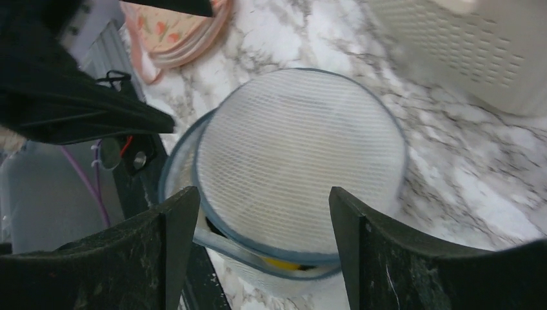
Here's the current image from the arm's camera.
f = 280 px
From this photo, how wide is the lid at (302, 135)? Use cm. Approximately 15.2 centimeters.
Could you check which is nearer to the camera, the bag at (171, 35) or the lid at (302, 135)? The lid.
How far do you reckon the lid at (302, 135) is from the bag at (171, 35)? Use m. Approximately 0.359 meters.
